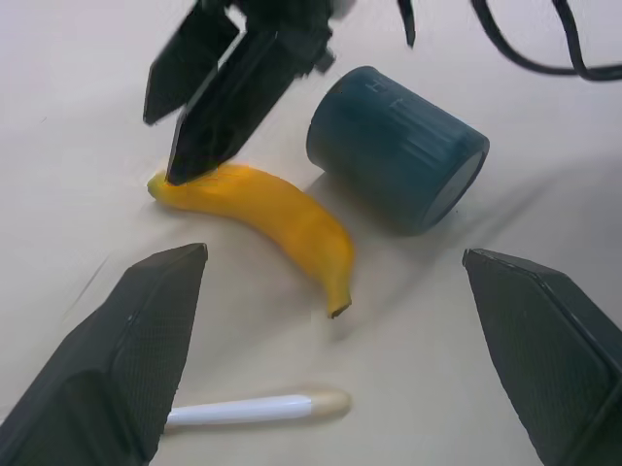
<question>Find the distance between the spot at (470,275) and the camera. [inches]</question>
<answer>Approx. 4.0 in</answer>
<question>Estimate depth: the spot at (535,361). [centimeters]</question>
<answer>Approx. 7.2 cm</answer>
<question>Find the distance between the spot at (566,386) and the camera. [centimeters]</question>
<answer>Approx. 6.4 cm</answer>
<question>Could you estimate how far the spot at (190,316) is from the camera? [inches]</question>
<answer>Approx. 3.5 in</answer>
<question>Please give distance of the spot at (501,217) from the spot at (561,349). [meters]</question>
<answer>Approx. 0.227 m</answer>
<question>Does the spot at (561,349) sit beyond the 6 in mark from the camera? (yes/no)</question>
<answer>No</answer>
